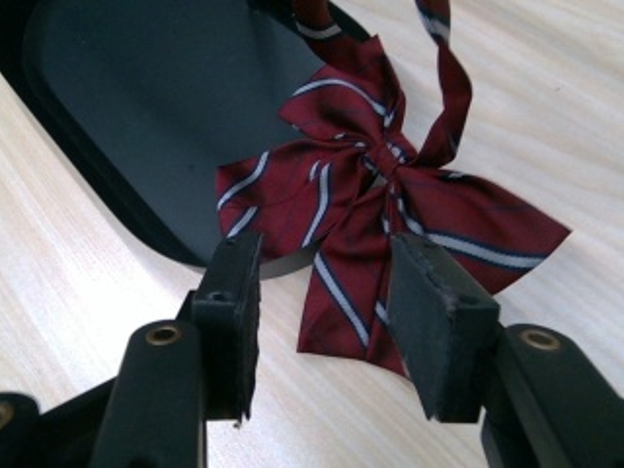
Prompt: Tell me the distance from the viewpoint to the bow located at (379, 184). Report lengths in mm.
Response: It's 183 millimeters away.

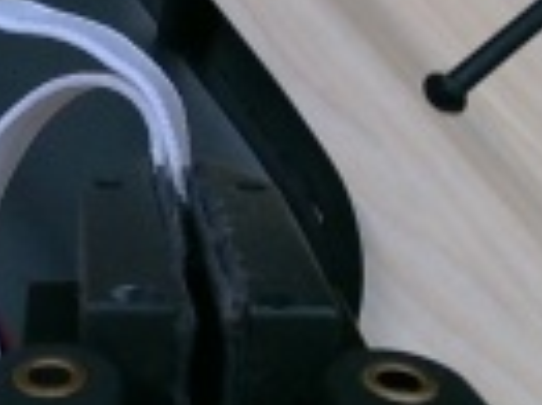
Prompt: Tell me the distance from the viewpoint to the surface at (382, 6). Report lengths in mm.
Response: It's 392 millimeters away.

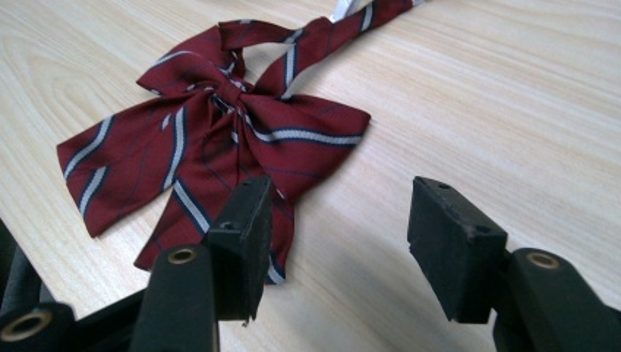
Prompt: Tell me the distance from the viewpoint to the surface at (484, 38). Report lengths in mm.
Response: It's 165 millimeters away.

